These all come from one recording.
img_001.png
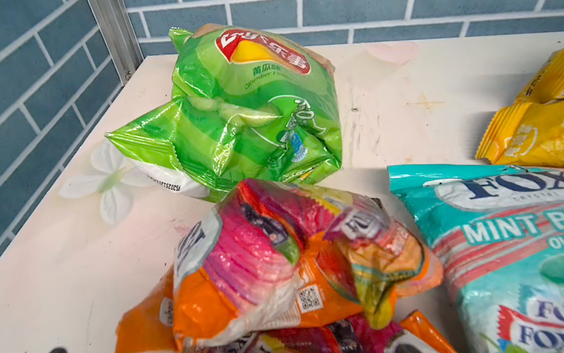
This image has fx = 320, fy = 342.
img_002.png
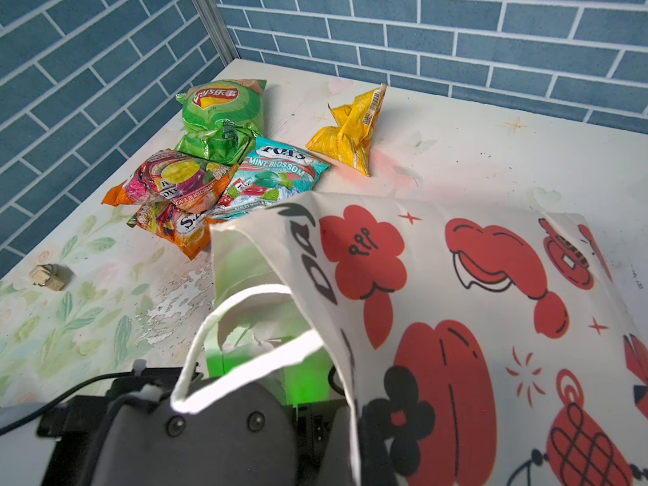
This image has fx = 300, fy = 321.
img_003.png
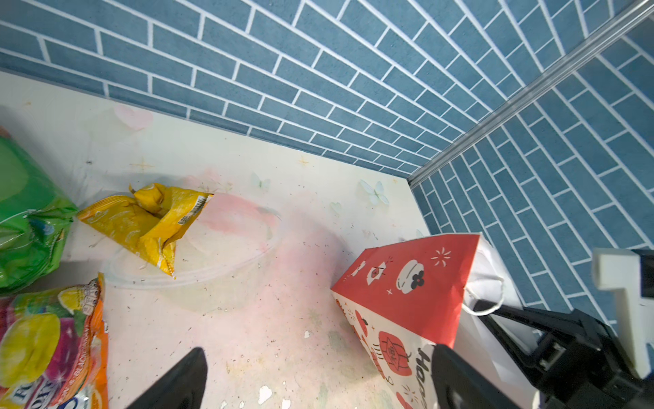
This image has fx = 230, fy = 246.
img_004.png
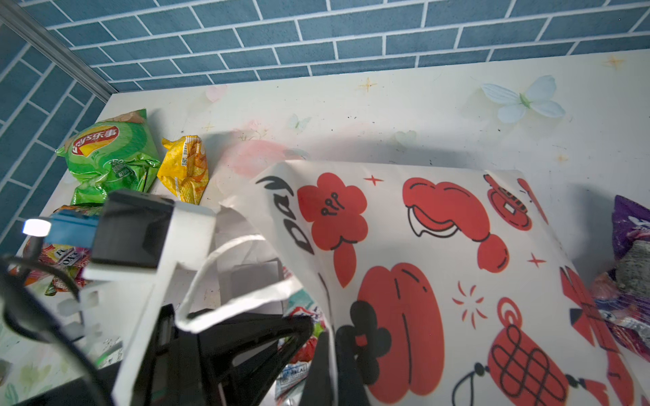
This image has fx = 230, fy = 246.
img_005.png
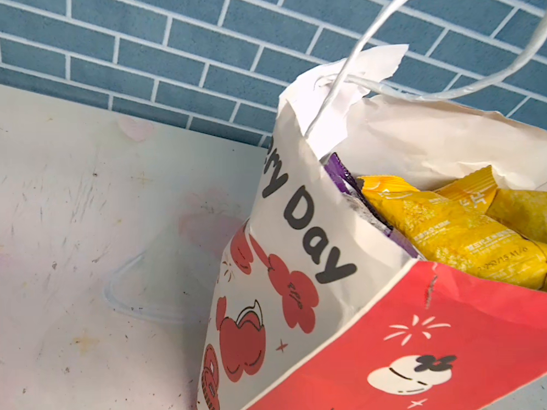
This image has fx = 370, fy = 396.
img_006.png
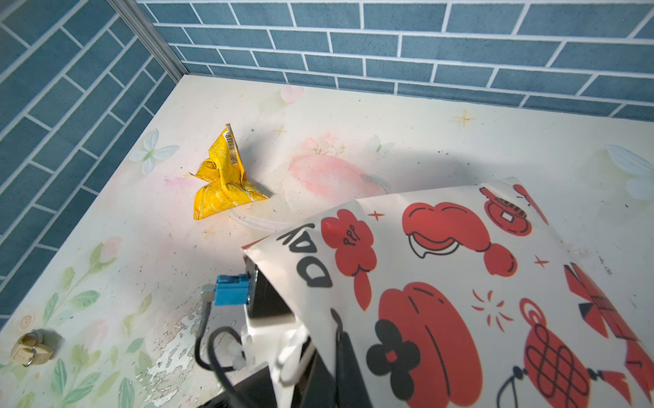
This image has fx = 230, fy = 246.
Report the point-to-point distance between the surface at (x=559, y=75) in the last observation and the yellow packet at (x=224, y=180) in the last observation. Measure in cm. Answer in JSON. {"estimate_cm": 51.7}
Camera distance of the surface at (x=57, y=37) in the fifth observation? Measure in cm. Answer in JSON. {"estimate_cm": 45.6}
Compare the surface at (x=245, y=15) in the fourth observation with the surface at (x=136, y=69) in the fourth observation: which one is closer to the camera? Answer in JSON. {"estimate": "surface at (x=245, y=15) in the fourth observation"}
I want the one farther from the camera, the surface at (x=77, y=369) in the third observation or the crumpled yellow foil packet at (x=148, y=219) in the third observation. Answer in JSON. {"estimate": "crumpled yellow foil packet at (x=148, y=219) in the third observation"}
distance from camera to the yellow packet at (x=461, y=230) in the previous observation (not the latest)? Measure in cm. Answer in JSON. {"estimate_cm": 24.9}
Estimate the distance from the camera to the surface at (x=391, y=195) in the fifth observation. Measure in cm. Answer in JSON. {"estimate_cm": 26.4}
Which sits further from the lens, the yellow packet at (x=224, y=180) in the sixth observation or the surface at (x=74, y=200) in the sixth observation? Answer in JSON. {"estimate": "surface at (x=74, y=200) in the sixth observation"}
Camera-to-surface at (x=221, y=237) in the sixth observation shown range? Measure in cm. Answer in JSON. {"estimate_cm": 37.5}
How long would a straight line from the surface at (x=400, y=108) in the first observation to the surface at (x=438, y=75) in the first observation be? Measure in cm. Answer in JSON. {"estimate_cm": 6.2}
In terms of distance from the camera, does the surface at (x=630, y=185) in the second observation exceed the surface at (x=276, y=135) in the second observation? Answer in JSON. {"estimate": false}
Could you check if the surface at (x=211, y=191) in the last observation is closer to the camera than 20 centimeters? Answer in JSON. {"estimate": false}
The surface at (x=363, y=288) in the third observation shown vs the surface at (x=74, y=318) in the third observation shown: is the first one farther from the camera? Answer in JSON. {"estimate": true}
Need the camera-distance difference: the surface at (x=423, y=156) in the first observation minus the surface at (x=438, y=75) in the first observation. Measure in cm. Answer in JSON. {"estimate_cm": -7.1}
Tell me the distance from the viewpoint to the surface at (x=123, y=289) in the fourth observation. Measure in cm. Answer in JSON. {"estimate_cm": 10.4}
